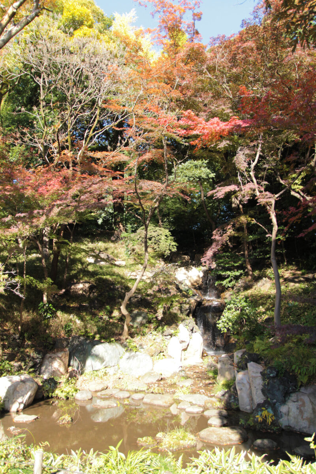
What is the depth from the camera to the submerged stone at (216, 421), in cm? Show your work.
Edges: (207, 421), (227, 422)
Real size parallel to the image plane ≈ 36.4 cm
Apparent size = √((227 − 207)² + (422 − 421)²) = 20 px
Focal length ≈ 290 px
Distance from the camera = focal length × real size ÷ apparent size = 290 × 36.4 ÷ 20 = 527.8 cm
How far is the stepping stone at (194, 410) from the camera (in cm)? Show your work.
Edges: (185, 409), (203, 410)
Real size parallel to the image plane ≈ 36.8 cm
Apparent size = √((203 − 185)² + (410 − 409)²) = 18 px
Distance from the camera = focal length × real size ÷ apparent size = 290 × 36.8 ÷ 18 = 592.9 cm
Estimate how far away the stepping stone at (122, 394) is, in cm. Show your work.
Edges: (113, 395), (130, 394)
Real size parallel to the image plane ≈ 38.4 cm
Apparent size = √((130 − 113)² + (395 − 394)²) = 17 px
Distance from the camera = focal length × real size ÷ apparent size = 290 × 38.4 ÷ 17 = 655.1 cm
